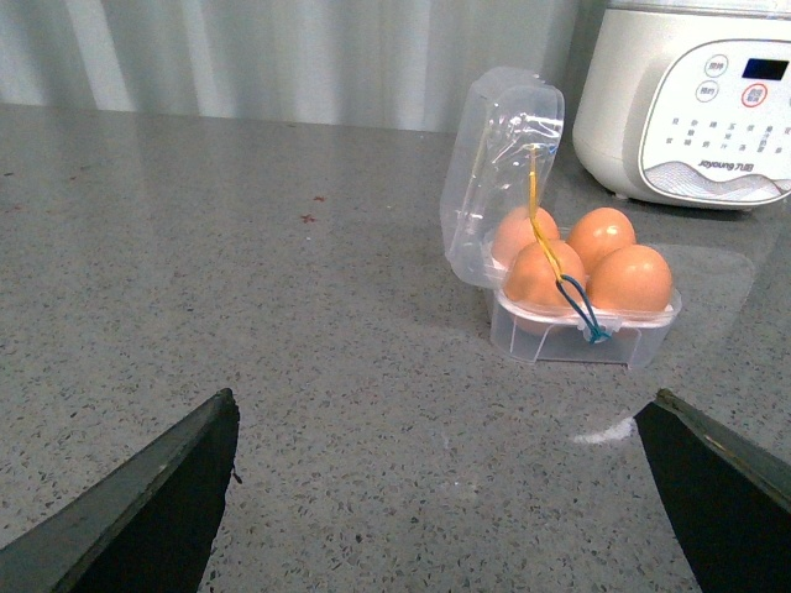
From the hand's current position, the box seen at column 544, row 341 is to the right.
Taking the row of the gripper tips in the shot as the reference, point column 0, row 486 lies below it.
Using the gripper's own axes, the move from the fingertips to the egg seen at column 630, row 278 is 111 mm right, 44 mm down and 144 mm forward.
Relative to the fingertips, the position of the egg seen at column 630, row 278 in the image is higher.
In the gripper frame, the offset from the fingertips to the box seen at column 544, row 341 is 71 mm right, 79 mm down and 139 mm forward.
